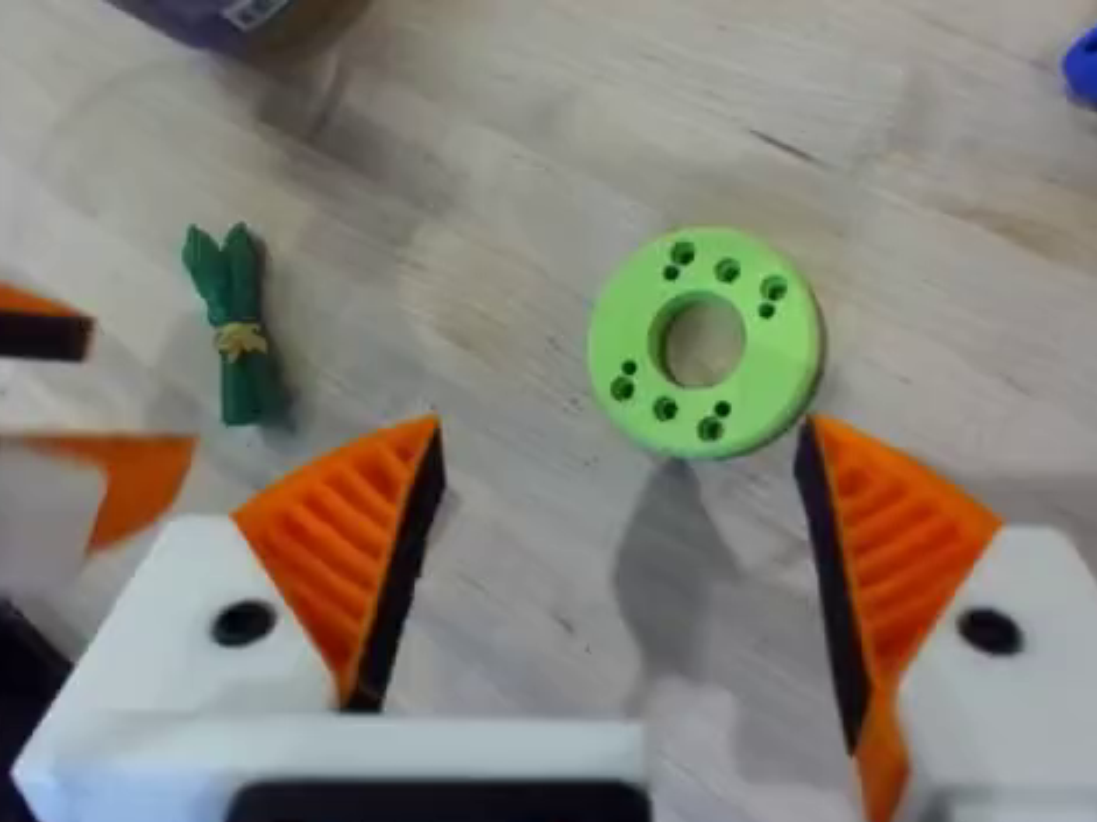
**Quick one: is the green disc under 2 inches wide? Reply YES or NO.**
NO.

